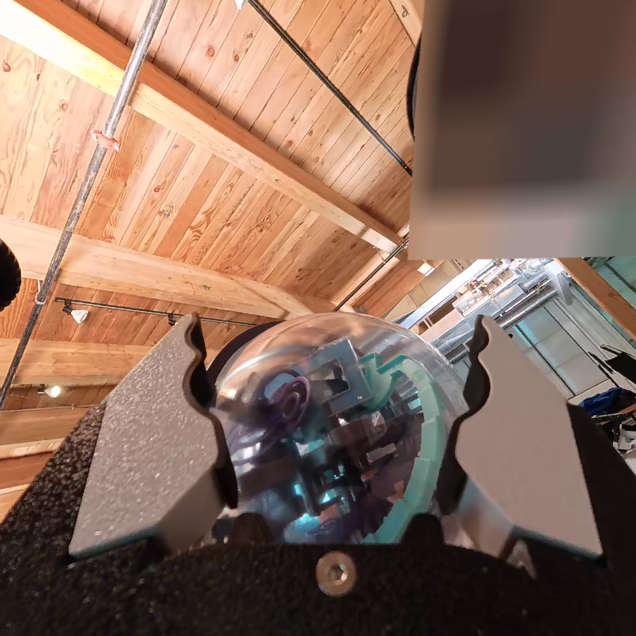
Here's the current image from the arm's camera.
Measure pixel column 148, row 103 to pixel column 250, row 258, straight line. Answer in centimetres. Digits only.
172
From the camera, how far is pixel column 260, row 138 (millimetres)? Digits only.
2564
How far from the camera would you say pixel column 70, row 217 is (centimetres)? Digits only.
189
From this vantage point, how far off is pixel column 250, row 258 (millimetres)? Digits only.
3443
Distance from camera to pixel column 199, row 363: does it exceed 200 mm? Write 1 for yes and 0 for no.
0
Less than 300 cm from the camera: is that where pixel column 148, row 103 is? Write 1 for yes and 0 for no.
1
